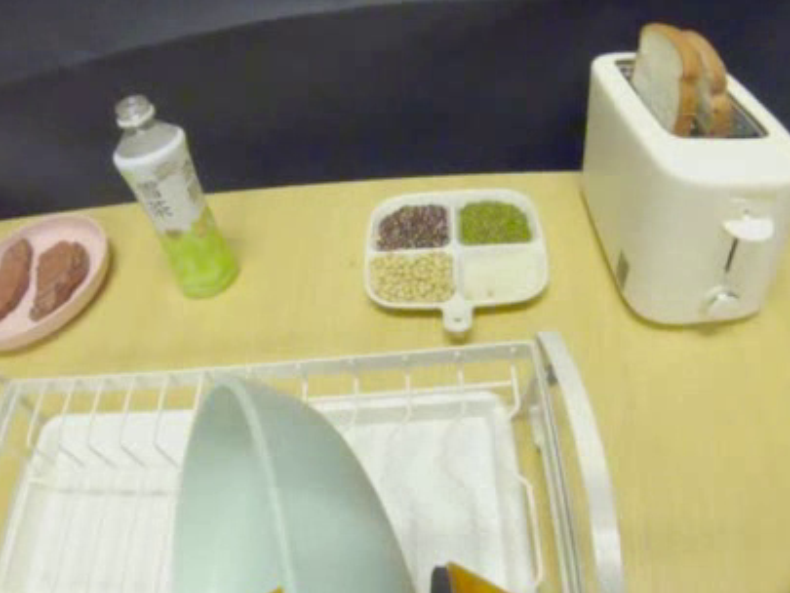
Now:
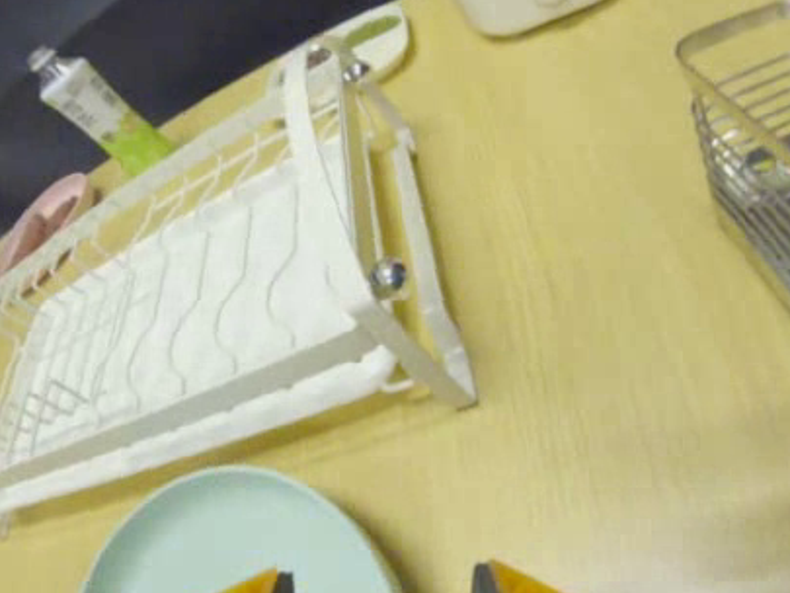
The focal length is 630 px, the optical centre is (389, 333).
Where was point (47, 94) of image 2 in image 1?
[128, 165]
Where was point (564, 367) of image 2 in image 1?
out of view
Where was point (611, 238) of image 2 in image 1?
out of view
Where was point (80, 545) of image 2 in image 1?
out of view
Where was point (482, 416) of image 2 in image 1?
out of view
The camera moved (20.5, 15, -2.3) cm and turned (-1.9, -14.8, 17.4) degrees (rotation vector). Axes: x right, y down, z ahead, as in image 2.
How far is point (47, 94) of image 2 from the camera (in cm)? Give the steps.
Match in image 1: (128, 165)
Lens distortion: too large to triangulate
Depth: about 49.4 cm
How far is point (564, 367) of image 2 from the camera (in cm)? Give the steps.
Match in image 1: out of view, so can't triangulate
Depth: about 24.1 cm
